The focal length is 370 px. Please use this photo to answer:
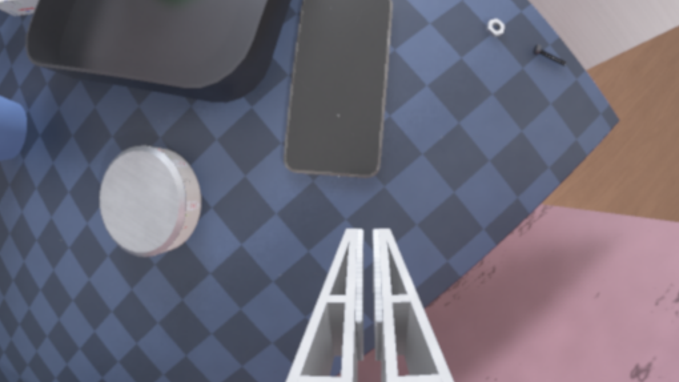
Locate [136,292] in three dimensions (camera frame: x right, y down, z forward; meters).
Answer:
(-0.185, 0.090, 0.294)

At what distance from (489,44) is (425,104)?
7.7 centimetres

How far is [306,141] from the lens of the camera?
0.274 m

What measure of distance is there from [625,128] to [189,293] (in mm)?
1513

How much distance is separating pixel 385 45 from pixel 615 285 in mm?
322

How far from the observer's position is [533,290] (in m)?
0.417

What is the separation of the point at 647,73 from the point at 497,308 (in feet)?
4.581

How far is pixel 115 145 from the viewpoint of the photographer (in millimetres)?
292

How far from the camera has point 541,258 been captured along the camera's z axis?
0.465m

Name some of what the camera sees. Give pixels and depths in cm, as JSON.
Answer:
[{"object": "bin", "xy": [165, 21], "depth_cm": 28.4}, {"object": "phone", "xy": [338, 84], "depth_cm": 27.1}, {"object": "nut", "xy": [497, 24], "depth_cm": 26.7}, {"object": "can", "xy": [149, 200], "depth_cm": 25.5}, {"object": "bolt", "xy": [547, 55], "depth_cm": 26.1}]

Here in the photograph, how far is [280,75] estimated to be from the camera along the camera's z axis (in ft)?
0.925

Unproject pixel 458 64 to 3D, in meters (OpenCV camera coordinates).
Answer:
(0.093, -0.101, 0.273)

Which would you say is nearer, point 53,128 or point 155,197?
point 155,197

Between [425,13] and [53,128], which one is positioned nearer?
[425,13]

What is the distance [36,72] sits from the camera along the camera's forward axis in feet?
0.978

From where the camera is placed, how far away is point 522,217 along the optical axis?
0.895 ft

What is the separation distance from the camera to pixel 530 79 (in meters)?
0.270
